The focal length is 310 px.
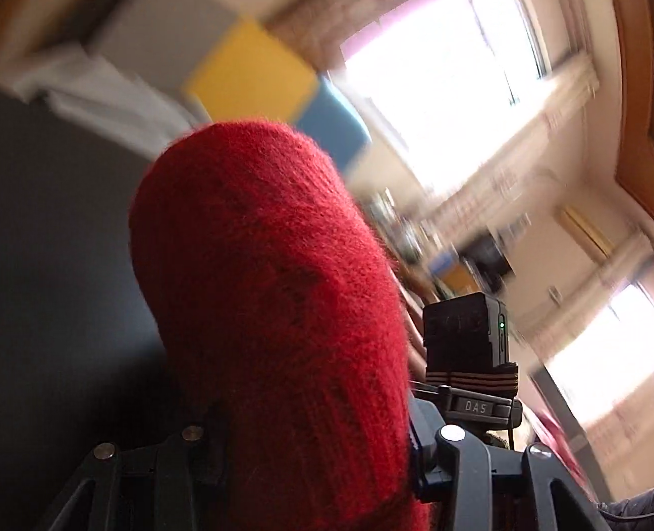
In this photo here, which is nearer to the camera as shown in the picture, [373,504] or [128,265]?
[373,504]

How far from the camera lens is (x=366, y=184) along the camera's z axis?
172.3 centimetres

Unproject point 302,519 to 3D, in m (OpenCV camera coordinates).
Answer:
(-0.006, 0.061, 0.056)

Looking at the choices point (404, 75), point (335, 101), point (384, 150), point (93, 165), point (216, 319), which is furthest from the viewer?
point (384, 150)

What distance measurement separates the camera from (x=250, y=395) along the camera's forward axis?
0.249 feet

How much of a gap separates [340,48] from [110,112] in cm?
85.5

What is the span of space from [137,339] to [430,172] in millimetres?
2011

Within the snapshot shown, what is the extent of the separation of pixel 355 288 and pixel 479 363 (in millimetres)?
177

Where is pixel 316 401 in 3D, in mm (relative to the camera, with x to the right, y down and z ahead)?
(-3, 32, 70)

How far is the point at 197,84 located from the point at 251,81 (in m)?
0.182

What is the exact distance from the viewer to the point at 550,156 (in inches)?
79.24

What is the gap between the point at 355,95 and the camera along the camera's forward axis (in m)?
1.353

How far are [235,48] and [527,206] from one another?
2.722 m

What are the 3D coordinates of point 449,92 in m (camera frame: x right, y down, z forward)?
(0.720, -1.036, 1.539)

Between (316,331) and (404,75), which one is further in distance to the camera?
(404,75)

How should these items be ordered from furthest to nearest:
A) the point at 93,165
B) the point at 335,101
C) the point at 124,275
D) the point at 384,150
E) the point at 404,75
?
the point at 384,150 > the point at 404,75 > the point at 335,101 > the point at 93,165 > the point at 124,275

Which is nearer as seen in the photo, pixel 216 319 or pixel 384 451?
pixel 384 451

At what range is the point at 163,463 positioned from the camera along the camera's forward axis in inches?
2.32

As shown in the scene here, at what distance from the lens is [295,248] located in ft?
0.285

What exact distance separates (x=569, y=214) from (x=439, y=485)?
369.8cm

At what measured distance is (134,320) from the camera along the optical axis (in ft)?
0.743

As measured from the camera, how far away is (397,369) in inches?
3.26

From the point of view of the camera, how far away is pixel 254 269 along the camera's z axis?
0.085 meters
